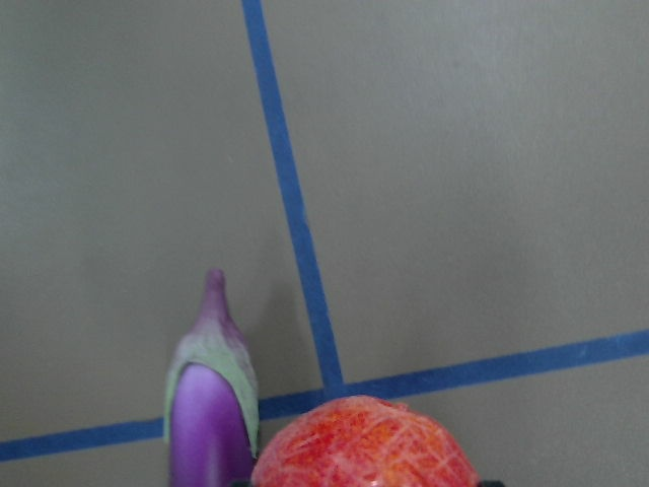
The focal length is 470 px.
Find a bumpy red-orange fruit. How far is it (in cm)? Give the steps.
Pixel: (357, 440)
Endpoints: (271, 441), (454, 441)
Apparent size = 454 - 271 = 183 px
True size ≈ 5.4 cm
Depth = focal length * true size / apparent size = 470 * 5.4 / 183 = 13.9 cm
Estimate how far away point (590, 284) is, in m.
0.20
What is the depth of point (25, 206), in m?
0.26
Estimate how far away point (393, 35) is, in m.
0.23
